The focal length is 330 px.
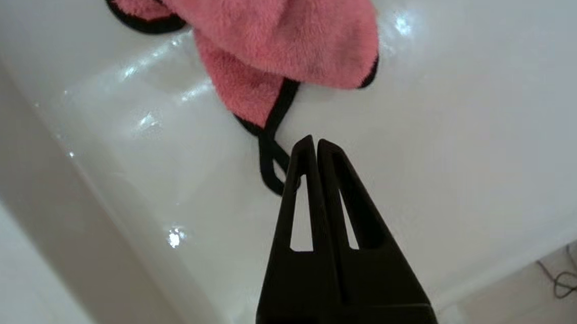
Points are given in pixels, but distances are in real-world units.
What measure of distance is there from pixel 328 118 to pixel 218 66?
7.2cm

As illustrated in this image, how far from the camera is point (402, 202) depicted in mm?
215

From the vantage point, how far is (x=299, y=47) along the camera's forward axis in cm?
15.1

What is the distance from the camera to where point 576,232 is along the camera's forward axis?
218 millimetres

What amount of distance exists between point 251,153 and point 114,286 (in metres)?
0.114

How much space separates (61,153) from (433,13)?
243 mm

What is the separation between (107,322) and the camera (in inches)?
7.14

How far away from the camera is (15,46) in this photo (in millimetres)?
194

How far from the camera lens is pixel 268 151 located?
0.203 metres

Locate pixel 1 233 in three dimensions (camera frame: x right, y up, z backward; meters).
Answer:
(-0.138, -0.034, -0.159)

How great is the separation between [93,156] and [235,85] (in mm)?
103

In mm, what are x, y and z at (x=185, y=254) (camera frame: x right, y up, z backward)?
(-69, -62, -223)

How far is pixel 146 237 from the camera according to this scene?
0.722 ft

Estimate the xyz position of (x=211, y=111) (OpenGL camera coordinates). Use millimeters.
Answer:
(-47, 31, -205)

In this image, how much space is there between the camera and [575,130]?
205mm

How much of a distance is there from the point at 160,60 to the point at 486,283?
0.262m

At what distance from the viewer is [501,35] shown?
19.4 cm

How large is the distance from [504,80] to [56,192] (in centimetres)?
27.7
